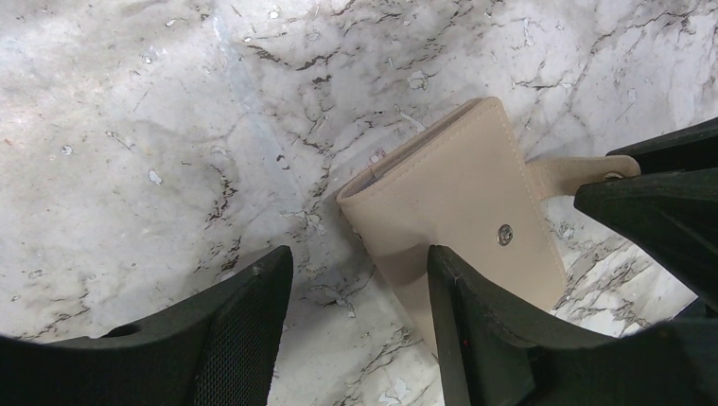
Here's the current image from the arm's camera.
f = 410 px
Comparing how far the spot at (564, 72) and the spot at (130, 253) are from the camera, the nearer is the spot at (130, 253).
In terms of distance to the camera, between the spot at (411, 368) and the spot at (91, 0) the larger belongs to the spot at (411, 368).
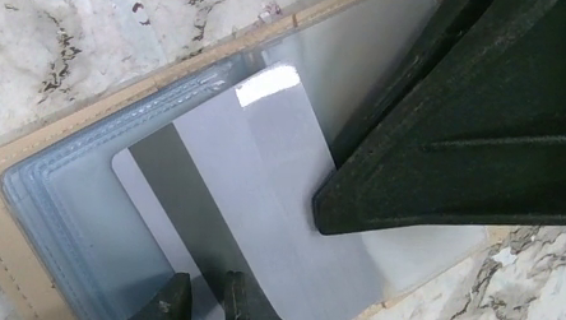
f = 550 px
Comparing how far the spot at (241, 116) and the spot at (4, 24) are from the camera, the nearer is the spot at (4, 24).
